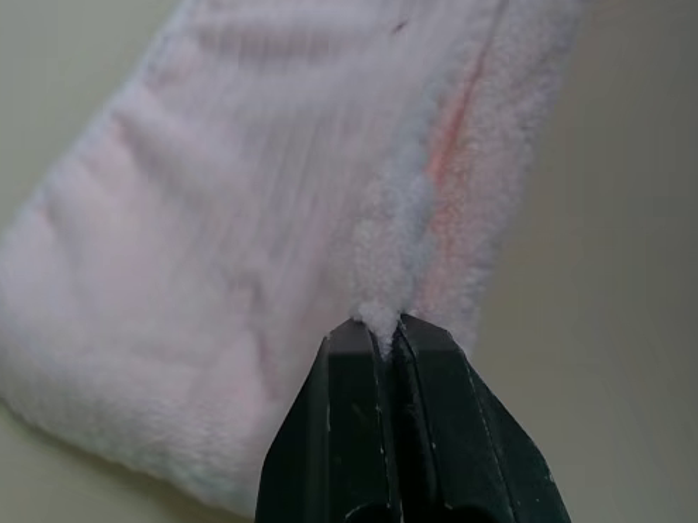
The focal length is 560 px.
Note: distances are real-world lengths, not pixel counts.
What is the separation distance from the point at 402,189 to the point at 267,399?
0.05 meters

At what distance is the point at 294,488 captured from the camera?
0.06 metres

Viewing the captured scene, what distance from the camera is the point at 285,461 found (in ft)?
0.21

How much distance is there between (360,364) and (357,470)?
0.02m

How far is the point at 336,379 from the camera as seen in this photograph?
0.07 m

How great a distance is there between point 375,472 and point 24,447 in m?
0.14

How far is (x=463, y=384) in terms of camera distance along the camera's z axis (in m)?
0.07

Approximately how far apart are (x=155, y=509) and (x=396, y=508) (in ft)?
0.31

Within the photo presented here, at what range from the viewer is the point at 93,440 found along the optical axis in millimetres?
144

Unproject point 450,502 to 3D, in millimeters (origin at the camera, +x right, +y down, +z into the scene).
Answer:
(11, 26, 58)

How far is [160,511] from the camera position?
0.427ft

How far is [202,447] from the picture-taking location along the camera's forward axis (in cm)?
12.5

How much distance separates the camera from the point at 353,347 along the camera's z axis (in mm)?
79

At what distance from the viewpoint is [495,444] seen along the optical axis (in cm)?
6.5

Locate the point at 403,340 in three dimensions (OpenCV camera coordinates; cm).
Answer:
(0.8, 1.2, 8.1)

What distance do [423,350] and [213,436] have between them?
0.07m

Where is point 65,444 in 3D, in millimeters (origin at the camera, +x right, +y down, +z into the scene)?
(-78, 51, 147)
